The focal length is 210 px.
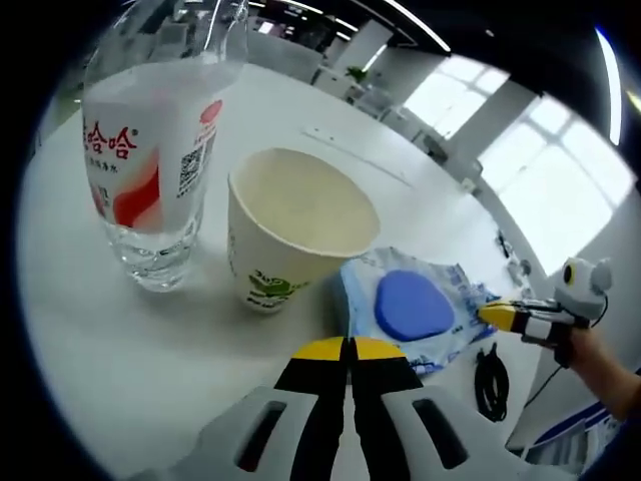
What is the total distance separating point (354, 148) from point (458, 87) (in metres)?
3.633

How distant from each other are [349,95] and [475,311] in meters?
3.168

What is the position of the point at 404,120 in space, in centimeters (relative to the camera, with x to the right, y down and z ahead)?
(94.4, -189.2, 268.0)

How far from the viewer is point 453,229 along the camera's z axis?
1.496ft

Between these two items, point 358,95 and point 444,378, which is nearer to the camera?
point 444,378

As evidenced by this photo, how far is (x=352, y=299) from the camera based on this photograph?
149mm

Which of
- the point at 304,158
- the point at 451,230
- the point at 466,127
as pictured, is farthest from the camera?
the point at 466,127

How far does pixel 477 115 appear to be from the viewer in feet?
6.914

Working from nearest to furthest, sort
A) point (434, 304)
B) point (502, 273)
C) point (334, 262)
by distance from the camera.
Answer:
point (334, 262) → point (434, 304) → point (502, 273)

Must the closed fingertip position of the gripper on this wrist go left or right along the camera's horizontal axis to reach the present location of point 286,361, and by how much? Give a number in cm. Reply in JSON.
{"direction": "left", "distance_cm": 3.1}

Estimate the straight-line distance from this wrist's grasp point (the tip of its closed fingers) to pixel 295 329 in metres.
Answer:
0.028

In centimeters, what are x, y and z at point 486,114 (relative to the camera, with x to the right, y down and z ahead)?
(199.9, -182.4, 198.5)

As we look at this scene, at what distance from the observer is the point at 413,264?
0.230 m

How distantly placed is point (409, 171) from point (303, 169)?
49.8cm

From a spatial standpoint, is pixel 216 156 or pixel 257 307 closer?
pixel 257 307

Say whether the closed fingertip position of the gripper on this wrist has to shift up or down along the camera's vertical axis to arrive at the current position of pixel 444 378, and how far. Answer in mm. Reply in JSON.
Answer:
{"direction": "down", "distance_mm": 84}

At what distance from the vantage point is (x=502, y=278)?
0.540 meters

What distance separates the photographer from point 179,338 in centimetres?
8.5

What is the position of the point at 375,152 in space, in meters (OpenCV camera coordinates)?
(0.079, -0.220, 0.458)

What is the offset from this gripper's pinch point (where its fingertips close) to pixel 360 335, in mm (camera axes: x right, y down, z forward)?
(16, 11, 15)

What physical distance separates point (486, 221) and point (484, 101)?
8.260 feet

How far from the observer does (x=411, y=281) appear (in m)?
0.206

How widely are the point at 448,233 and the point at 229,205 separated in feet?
1.427

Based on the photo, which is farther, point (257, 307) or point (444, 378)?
point (444, 378)

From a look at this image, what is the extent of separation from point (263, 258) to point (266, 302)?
4.3 centimetres

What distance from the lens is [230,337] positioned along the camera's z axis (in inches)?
4.11

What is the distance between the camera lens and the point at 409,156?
26.54 inches
